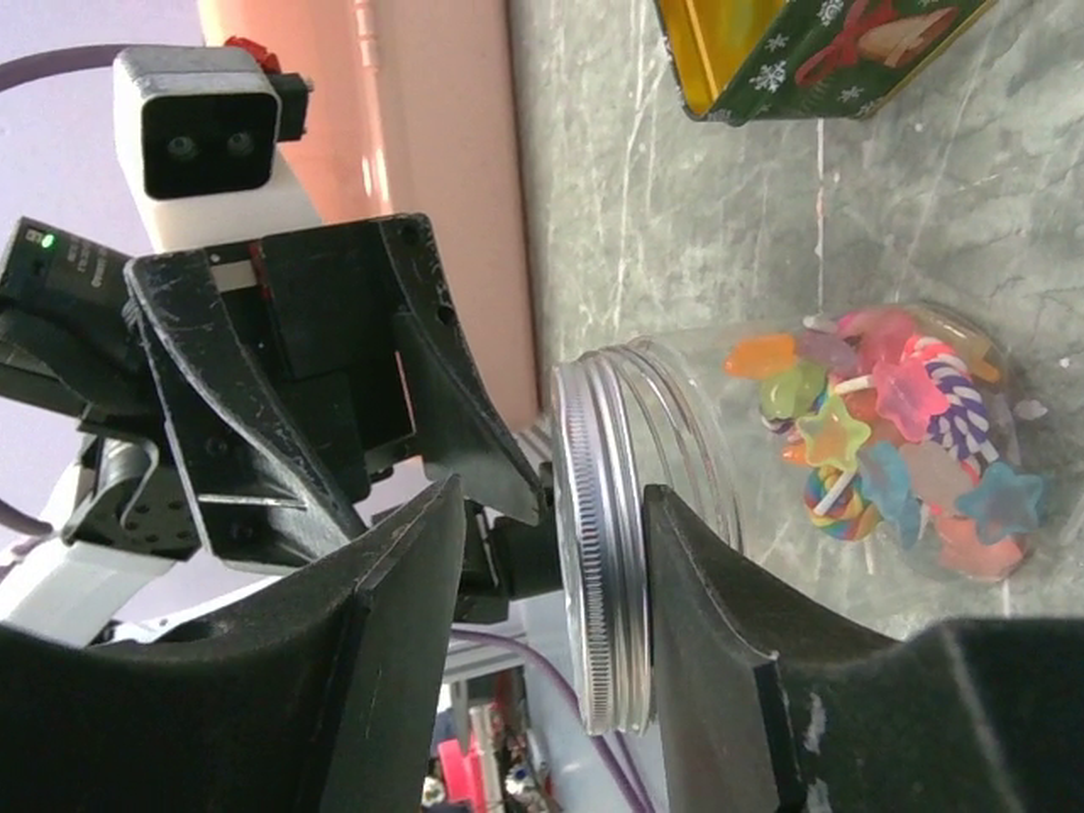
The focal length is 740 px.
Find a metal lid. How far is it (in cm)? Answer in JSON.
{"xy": [598, 490], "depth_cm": 14.6}
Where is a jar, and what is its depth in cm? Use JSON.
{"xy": [807, 397], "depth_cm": 19.2}
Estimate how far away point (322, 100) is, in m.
0.514
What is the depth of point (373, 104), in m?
0.520
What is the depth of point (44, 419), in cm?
68.8
